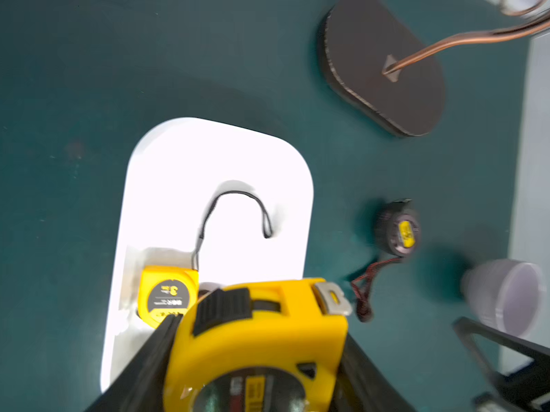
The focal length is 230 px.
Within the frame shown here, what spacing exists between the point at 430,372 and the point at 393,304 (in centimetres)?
15.2

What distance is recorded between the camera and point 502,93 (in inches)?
17.39

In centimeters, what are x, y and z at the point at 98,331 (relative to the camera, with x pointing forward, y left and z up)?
(21.6, 17.7, -11.7)

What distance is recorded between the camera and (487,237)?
18.00 inches

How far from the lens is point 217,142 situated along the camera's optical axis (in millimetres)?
231

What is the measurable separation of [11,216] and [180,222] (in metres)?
0.144

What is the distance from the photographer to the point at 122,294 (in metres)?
0.192

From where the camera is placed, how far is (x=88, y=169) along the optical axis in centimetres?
20.1

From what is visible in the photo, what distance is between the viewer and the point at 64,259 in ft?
0.655

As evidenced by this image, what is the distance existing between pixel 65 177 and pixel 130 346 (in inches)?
6.66

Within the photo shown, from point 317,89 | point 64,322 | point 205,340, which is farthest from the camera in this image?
point 317,89

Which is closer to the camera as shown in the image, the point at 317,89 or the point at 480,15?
the point at 317,89

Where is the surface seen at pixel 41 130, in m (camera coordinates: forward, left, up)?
(0.184, 0.209, 0.063)

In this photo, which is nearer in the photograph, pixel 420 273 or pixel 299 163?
pixel 299 163

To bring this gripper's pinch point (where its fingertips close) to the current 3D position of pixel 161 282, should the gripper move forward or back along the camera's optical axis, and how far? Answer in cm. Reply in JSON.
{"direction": "forward", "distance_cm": 11.5}

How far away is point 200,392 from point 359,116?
330 millimetres

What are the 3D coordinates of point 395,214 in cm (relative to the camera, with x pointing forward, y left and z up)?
(31.8, -15.5, -1.0)

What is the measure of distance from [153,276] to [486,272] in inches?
18.60

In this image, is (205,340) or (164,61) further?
(164,61)

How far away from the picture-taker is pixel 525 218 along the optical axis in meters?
0.489

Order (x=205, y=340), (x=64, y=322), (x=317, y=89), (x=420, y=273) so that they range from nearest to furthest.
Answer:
(x=205, y=340) → (x=64, y=322) → (x=317, y=89) → (x=420, y=273)

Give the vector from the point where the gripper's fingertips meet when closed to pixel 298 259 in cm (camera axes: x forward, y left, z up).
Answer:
(12.9, -3.1, 0.1)

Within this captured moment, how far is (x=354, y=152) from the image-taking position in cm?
32.3

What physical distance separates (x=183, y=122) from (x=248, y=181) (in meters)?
0.096

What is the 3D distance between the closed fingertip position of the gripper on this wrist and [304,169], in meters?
0.151

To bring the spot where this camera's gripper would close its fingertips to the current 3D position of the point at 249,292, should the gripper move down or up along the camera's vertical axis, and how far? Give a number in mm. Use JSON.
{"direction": "up", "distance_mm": 22}

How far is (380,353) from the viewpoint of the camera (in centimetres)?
37.2
